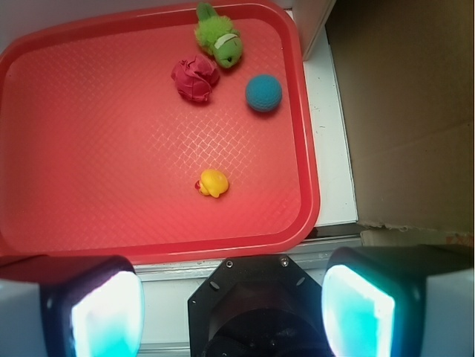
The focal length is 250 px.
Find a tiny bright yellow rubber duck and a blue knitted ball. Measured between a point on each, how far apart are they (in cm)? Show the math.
Tiny bright yellow rubber duck: pixel (212, 184), depth ~ 27.5 cm
Blue knitted ball: pixel (263, 93), depth ~ 26.8 cm
Gap across the image ~ 11.5 cm
Depth gap = 27.5 - 26.8 = 0.7 cm
Distance = sqrt(gap across the image**2 + depth gap**2) = sqrt(11.5**2 + 0.7**2) = 11.5 cm
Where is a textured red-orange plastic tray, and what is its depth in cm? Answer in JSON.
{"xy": [88, 224], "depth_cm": 29.6}
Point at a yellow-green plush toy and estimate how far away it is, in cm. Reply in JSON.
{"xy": [219, 37], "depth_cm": 27.8}
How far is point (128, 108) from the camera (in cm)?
30.6
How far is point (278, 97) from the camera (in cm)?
27.1
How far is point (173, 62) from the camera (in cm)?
30.9
